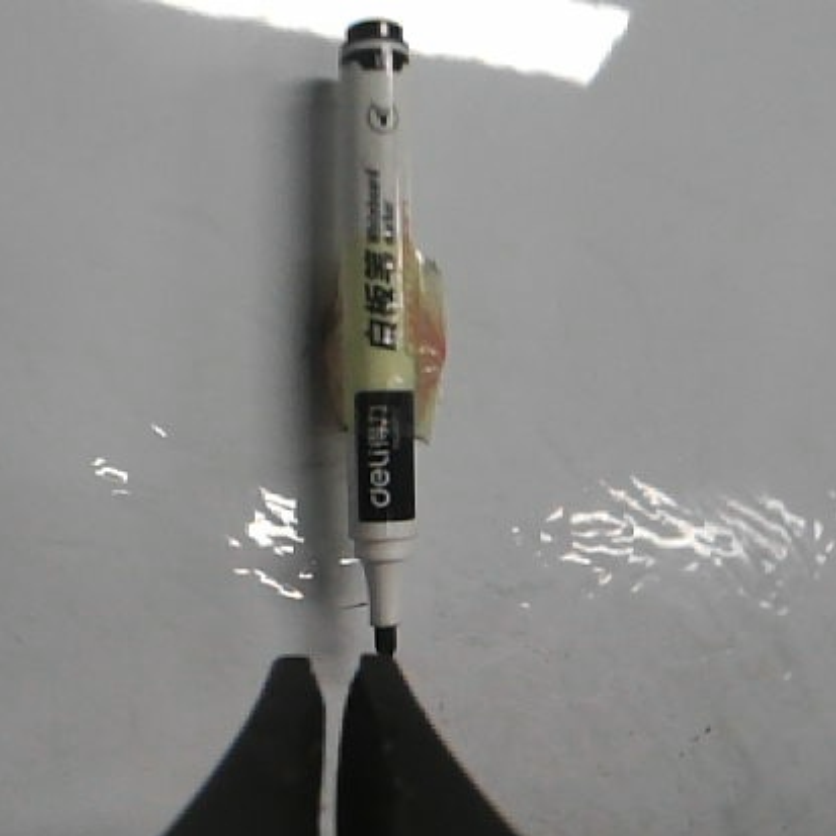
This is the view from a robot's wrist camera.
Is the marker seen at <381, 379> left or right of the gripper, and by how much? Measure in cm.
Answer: right by 1 cm
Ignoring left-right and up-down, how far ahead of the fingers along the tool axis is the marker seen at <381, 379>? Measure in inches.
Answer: about 4 in
